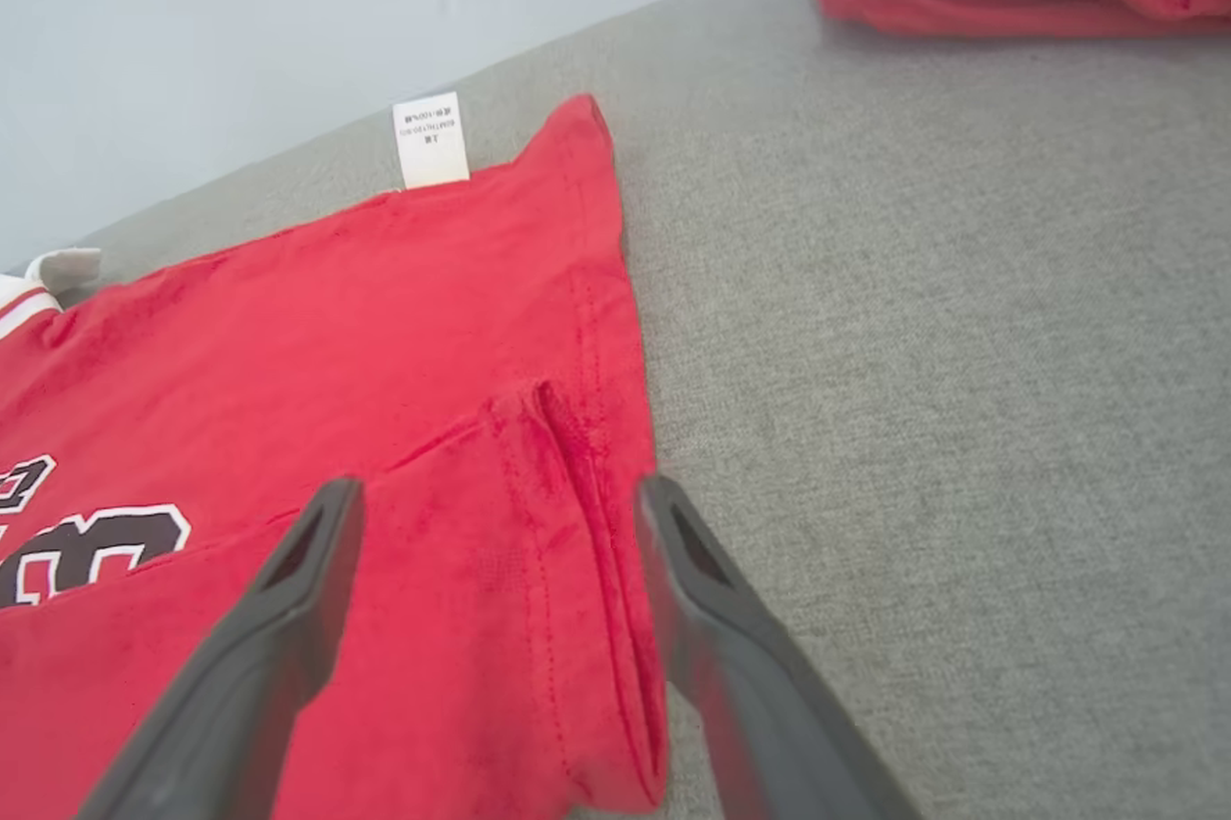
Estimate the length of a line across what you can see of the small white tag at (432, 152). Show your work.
Actual span ~ 3.0 cm
Edge pixels: (423, 99), (438, 184)
Apparent span = sqrt((438 - 423)**2 + (184 - 99)**2) = 86 px
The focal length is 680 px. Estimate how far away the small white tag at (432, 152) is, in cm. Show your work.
Depth = focal length * actual span / apparent span = 680 * 3.0 / 86 = 23.7 cm
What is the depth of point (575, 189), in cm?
22.4
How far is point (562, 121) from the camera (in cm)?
24.0
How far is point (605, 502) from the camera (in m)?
0.156
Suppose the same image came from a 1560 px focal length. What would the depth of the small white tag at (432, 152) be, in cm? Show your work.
Depth = focal length * actual span / apparent span = 1560 * 3.0 / 86 = 54.4 cm
